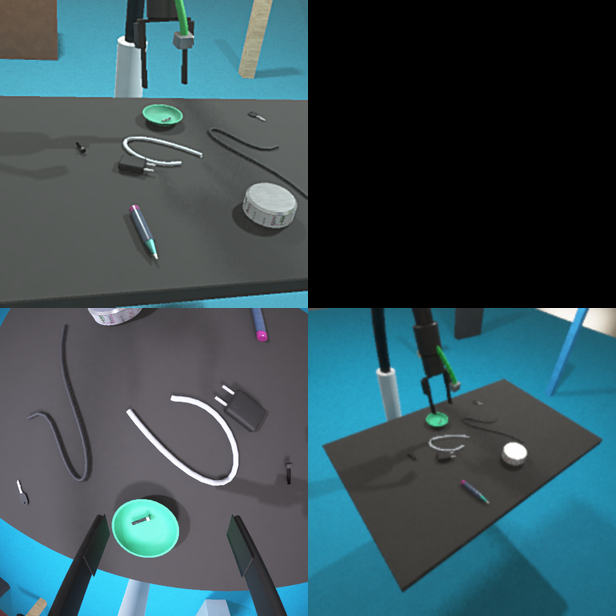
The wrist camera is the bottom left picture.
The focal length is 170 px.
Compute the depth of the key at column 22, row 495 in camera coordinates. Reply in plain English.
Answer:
Its depth is about 0.246 meters.
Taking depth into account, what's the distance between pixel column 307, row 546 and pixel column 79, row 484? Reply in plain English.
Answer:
That's roughly 0.418 meters.
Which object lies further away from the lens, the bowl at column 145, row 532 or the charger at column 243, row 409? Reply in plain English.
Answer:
The farther one is the bowl.
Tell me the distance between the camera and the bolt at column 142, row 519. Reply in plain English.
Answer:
Its depth is about 0.216 meters.
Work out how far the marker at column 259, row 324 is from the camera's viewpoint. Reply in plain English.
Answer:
The marker at column 259, row 324 sits about 0.160 meters away.
